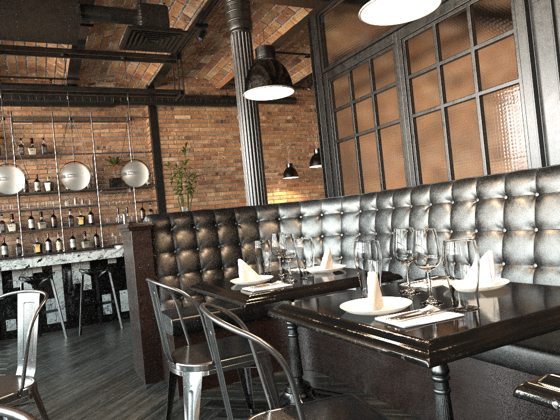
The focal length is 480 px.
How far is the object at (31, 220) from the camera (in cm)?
744.5
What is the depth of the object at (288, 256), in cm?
246.0
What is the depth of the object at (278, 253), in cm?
273.7
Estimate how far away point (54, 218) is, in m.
7.536
